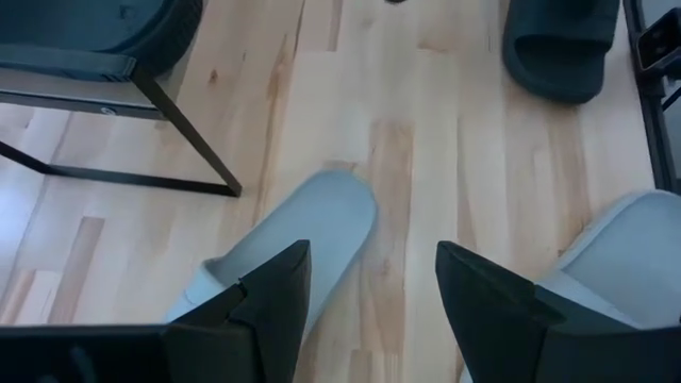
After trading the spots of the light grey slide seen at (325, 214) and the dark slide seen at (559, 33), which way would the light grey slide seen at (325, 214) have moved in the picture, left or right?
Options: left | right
right
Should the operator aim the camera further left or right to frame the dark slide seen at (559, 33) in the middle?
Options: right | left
right
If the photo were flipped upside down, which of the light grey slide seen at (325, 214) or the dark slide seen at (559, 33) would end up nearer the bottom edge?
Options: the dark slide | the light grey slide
the dark slide
